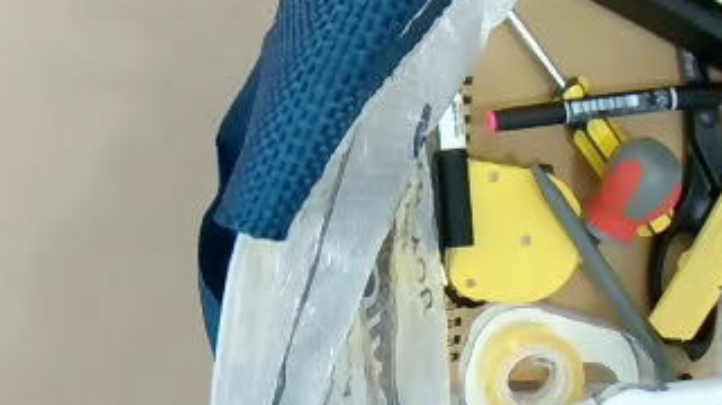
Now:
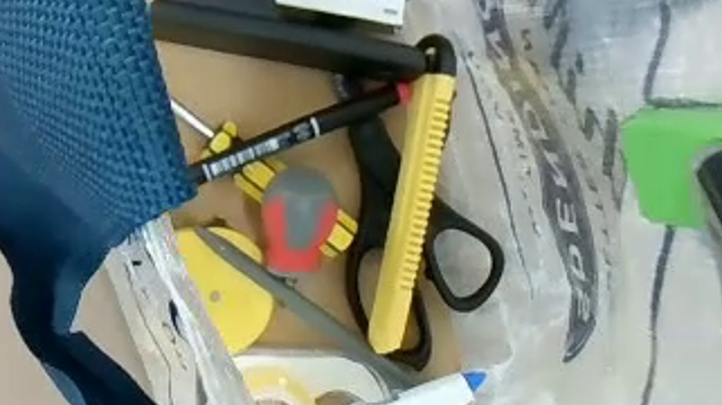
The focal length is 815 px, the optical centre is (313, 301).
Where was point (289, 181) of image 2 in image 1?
[647, 147]
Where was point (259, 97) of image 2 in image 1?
[631, 62]
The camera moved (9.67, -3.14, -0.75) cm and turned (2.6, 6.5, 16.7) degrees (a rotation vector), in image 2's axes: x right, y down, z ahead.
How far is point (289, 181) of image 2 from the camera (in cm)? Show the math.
Match in image 1: (647, 147)
Lens distortion: too large to triangulate
Depth by eye ≈ 36.9 cm
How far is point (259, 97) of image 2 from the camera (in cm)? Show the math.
Match in image 1: (631, 62)
Lens distortion: too large to triangulate
Depth by eye ≈ 37.1 cm
